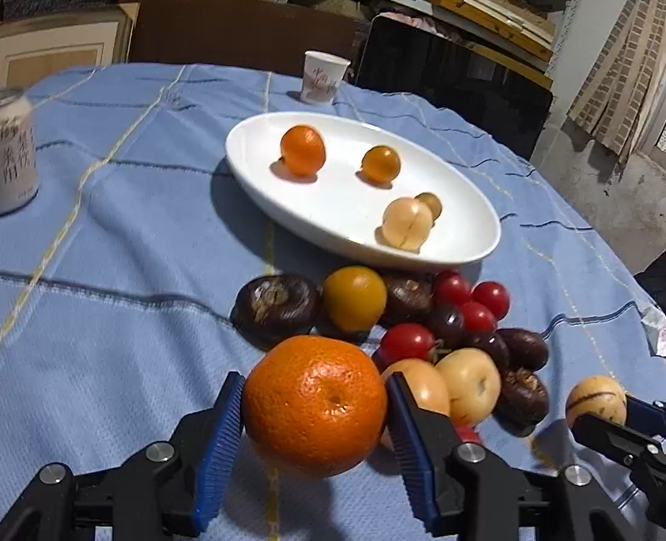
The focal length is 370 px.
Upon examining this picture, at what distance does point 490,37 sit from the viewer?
1.312m

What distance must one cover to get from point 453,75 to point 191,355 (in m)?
1.542

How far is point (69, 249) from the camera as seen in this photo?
0.199 meters

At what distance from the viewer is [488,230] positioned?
0.314 metres

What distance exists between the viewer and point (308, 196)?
306 millimetres

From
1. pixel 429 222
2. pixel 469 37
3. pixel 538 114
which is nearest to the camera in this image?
pixel 429 222

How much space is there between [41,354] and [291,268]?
165 millimetres

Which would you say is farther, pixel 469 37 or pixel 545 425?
pixel 469 37

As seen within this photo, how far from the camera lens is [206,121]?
1.284 ft

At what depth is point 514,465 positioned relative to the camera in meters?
0.171

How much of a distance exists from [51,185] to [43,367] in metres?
0.184

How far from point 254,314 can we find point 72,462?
0.383 ft

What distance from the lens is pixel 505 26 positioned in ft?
4.096

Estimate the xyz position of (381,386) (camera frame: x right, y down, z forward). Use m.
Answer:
(0.015, 0.036, 0.111)

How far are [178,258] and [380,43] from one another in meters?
1.326

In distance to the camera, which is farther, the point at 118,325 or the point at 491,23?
the point at 491,23

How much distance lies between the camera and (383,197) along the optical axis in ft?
1.132

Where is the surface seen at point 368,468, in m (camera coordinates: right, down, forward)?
(0.017, 0.091, 0.154)

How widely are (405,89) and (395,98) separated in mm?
715

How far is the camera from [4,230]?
0.189 m

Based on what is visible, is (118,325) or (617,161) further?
(617,161)

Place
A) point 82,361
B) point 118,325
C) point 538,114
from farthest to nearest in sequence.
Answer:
point 538,114
point 118,325
point 82,361

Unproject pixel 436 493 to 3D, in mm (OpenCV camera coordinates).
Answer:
(22, 46, 65)
